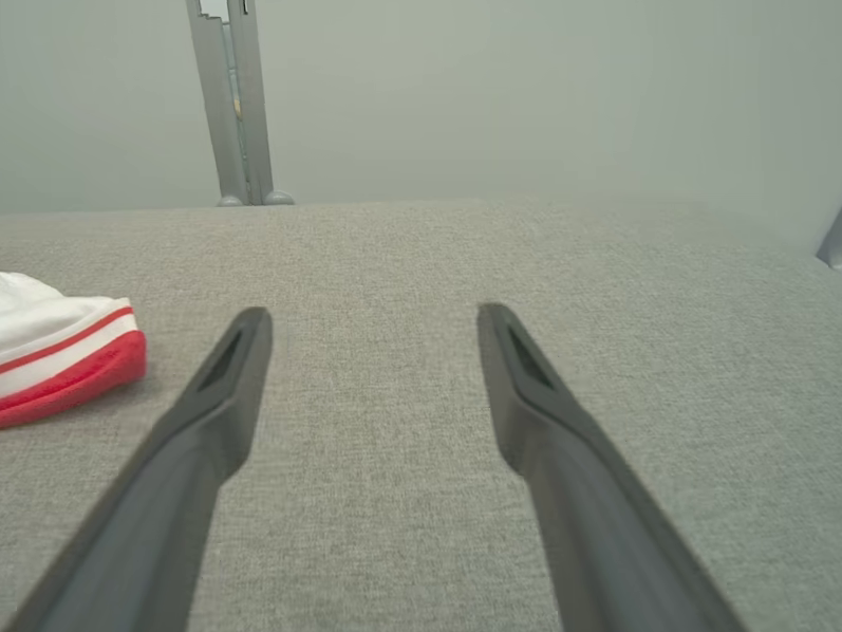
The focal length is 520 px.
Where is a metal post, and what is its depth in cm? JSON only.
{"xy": [213, 48], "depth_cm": 63.6}
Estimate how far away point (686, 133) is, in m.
0.735
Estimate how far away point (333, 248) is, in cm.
35.4
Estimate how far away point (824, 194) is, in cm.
80.4
